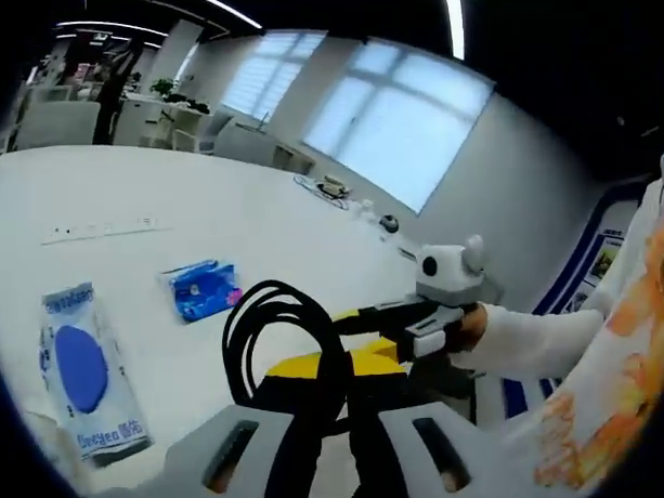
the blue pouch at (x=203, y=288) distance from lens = 0.33 metres.
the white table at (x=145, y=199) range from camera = 0.42 metres.
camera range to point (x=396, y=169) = 2.18 metres.
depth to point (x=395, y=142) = 2.14 metres.
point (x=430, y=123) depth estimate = 1.94 metres.
